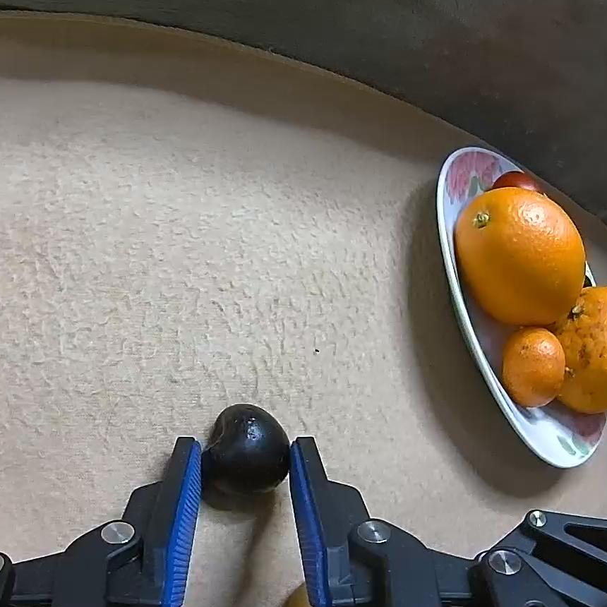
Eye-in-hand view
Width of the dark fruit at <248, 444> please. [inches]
1

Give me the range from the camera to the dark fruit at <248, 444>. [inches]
5

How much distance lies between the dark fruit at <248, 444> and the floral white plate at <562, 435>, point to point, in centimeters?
18

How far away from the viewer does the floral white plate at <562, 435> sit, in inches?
7

